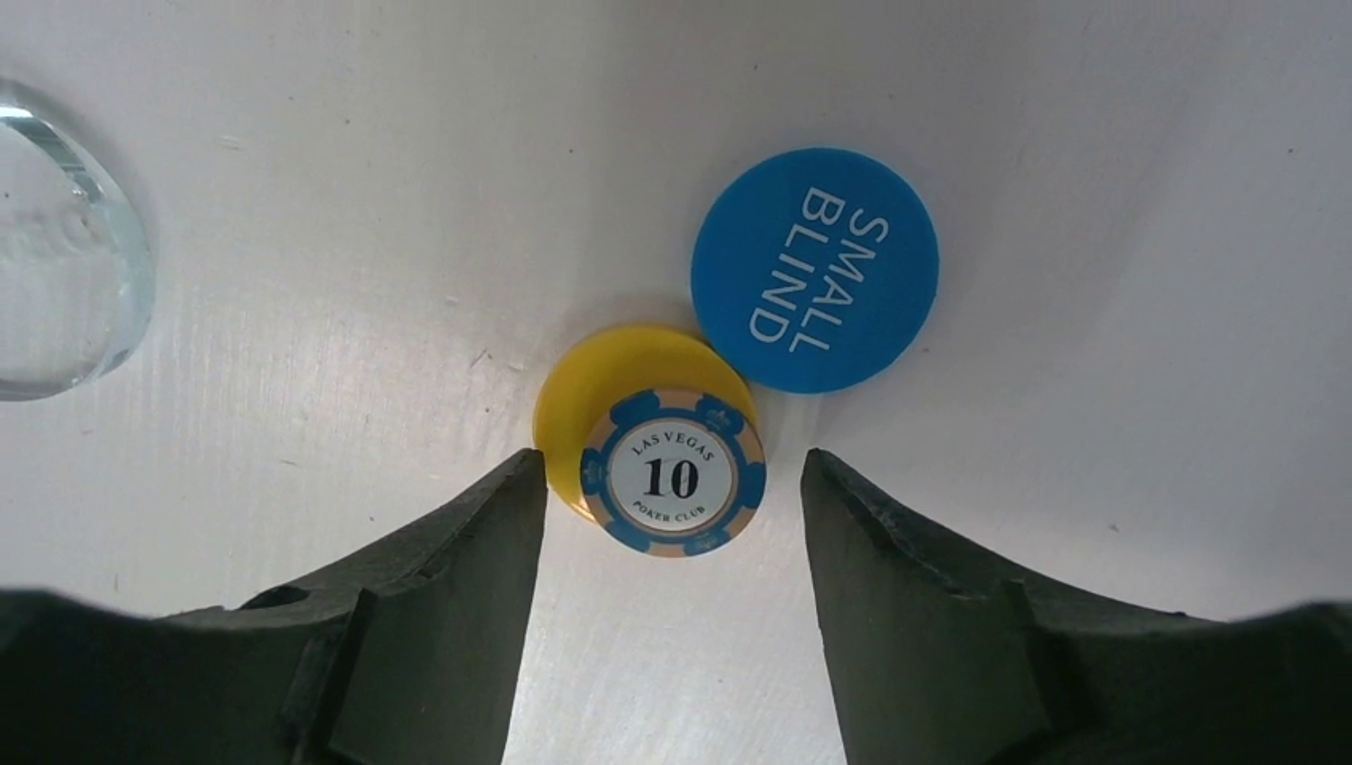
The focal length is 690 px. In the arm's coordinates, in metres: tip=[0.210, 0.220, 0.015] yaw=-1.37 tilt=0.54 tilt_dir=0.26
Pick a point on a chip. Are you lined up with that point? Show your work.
Chip: at (673, 455)
Where the gripper would land: (674, 460)
Error right in the picture ≈ 0.000 m
Error up in the picture ≈ 0.005 m
Picture right, in the arm's axes = (cos(yaw), sin(yaw)) = (cos(-1.37), sin(-1.37)) = (0.199, -0.980)
Picture up, in the arm's axes = (-sin(yaw), cos(yaw)) = (0.980, 0.199)
Move = error right · picture right + error up · picture up = 0.000 · (0.199, -0.980) + 0.005 · (0.980, 0.199) = (0.005, 0.001) m
New position = tip + move = (0.210, 0.220) + (0.005, 0.001) = (0.215, 0.221) m
Length of the move = √(0.005² + 0.001²) = 0.005 m
Lined up (within 0.02 m)? 0.005 < 0.02, so yes
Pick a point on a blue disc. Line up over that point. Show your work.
Blue disc: at (813, 271)
Where the gripper would land: (674, 460)
Error right in the picture ≈ 0.028 m
Error up in the picture ≈ 0.041 m
Picture right, in the arm's axes = (cos(yaw), sin(yaw)) = (cos(-1.37), sin(-1.37)) = (0.199, -0.980)
Picture up, in the arm's axes = (-sin(yaw), cos(yaw)) = (0.980, 0.199)
Move = error right · picture right + error up · picture up = 0.028 · (0.199, -0.980) + 0.041 · (0.980, 0.199) = (0.046, -0.019) m
New position = tip + move = (0.210, 0.220) + (0.046, -0.019) = (0.256, 0.201) m
Length of the move = √(0.046² + (-0.019)²) = 0.050 m
Already lined up (within 0.02 m)? 0.050 ≥ 0.02, so no
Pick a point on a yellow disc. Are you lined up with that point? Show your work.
Yellow disc: at (640, 357)
Where the gripper would land: (674, 460)
Error right in the picture ≈ -0.008 m
Error up in the picture ≈ 0.023 m
Picture right, in the arm's axes = (cos(yaw), sin(yaw)) = (cos(-1.37), sin(-1.37)) = (0.199, -0.980)
Picture up, in the arm's axes = (-sin(yaw), cos(yaw)) = (0.980, 0.199)
Move = error right · picture right + error up · picture up = -0.008 · (0.199, -0.980) + 0.023 · (0.980, 0.199) = (0.021, 0.012) m
New position = tip + move = (0.210, 0.220) + (0.021, 0.012) = (0.231, 0.232) m
Length of the move = √(0.021² + 0.012²) = 0.024 m
Lined up (within 0.02 m)? 0.024 ≥ 0.02, so no
